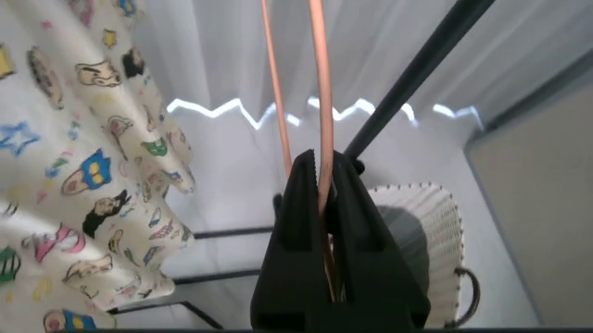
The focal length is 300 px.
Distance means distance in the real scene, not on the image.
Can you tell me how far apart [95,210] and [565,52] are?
1624 millimetres

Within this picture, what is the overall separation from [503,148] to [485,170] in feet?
0.435

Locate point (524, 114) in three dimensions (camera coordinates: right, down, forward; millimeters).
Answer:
(955, -219, 1216)

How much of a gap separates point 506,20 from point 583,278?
944 millimetres

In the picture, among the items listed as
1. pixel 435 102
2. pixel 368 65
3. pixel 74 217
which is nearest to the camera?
pixel 74 217

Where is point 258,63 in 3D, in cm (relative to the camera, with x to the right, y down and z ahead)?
(-12.4, -35.6, 102.2)

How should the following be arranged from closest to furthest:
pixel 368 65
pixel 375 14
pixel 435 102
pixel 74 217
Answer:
pixel 74 217
pixel 375 14
pixel 368 65
pixel 435 102

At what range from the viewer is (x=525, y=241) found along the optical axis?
3.967 ft

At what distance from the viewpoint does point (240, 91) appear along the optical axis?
118.6cm

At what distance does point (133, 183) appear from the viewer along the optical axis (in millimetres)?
373

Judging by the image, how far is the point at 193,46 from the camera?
924mm

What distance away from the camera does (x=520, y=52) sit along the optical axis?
3.890 ft

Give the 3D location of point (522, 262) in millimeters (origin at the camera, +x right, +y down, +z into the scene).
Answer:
(954, 399, 1229)

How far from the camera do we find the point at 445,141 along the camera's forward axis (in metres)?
1.451

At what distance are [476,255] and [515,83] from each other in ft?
2.690

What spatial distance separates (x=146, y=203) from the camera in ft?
1.348

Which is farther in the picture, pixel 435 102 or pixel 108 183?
pixel 435 102

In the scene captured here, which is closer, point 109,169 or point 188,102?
point 109,169

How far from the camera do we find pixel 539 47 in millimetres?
1177

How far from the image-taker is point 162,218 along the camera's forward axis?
1.529 feet

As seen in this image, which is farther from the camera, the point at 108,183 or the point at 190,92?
the point at 190,92

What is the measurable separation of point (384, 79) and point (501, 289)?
99.6cm

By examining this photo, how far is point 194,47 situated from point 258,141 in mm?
459
